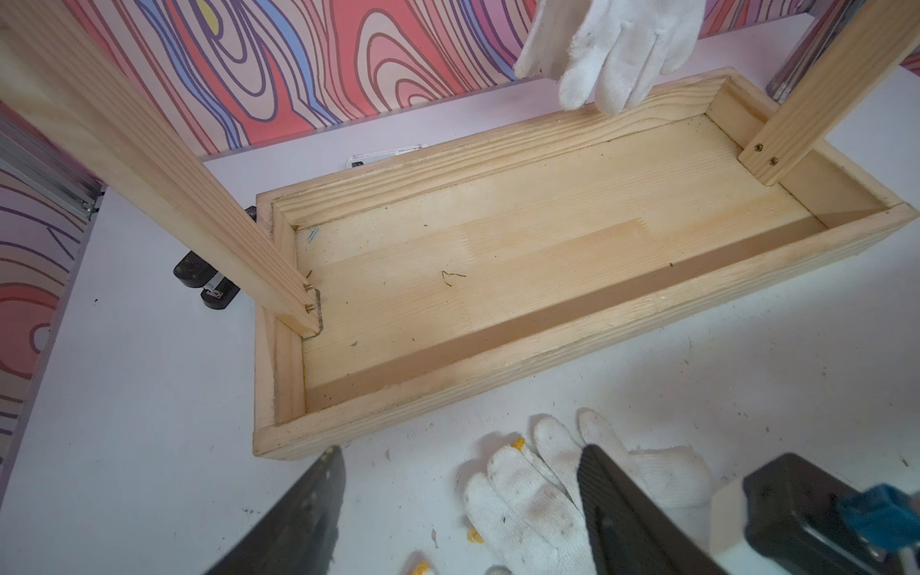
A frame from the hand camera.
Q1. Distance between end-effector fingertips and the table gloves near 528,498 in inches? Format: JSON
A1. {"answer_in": 6.8}

